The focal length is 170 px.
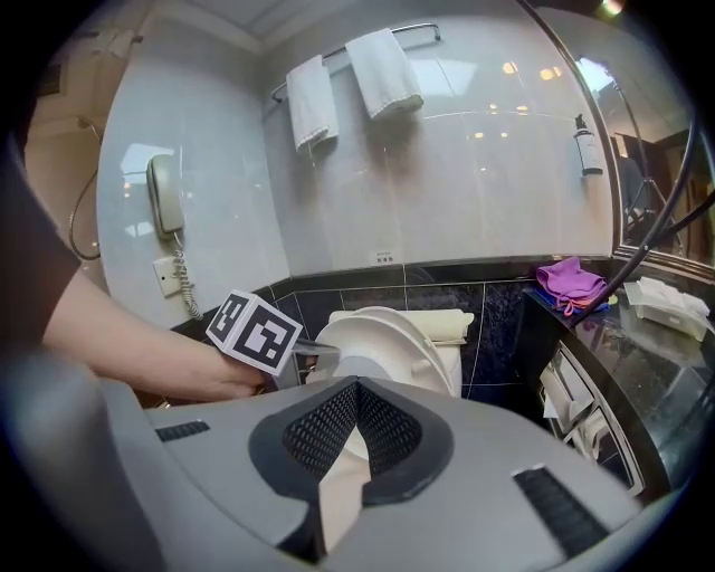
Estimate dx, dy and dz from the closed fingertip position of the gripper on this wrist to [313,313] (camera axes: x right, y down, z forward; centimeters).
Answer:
(-18.4, 3.7, 58.9)

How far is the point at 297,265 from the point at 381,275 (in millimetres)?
338

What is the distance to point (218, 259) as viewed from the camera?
1.345ft

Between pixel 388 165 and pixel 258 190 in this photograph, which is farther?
pixel 258 190

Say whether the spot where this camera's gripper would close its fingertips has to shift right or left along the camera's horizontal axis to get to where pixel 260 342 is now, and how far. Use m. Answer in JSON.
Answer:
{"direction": "left", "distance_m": 0.091}

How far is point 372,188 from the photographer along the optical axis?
0.44 m

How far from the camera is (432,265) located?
0.45 metres

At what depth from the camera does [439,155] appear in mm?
343

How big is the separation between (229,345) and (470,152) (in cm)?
59.8

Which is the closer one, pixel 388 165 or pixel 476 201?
pixel 476 201

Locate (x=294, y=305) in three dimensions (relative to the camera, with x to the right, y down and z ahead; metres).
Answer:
(-0.275, 0.058, 0.695)

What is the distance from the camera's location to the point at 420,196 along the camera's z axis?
15.79 inches

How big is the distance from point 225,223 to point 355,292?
481mm

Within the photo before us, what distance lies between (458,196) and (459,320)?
1.060 feet

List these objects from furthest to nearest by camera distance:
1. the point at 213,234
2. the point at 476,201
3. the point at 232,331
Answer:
the point at 213,234
the point at 476,201
the point at 232,331

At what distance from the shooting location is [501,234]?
1.155 ft

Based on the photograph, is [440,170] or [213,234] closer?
[440,170]

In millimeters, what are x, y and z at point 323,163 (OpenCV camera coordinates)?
(-113, -412, 460)

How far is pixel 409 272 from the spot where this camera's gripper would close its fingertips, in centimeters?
42.2

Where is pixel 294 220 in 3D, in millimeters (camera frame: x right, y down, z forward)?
(-238, -264, 576)

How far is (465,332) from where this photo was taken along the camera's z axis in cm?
40.0

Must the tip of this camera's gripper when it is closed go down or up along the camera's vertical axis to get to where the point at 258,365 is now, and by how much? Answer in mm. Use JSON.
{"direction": "down", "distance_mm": 21}

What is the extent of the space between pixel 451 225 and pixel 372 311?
1.015ft

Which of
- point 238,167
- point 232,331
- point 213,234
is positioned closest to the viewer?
point 232,331

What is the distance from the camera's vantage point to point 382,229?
1.550 ft

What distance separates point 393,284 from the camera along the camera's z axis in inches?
20.26

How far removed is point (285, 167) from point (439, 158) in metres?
0.52
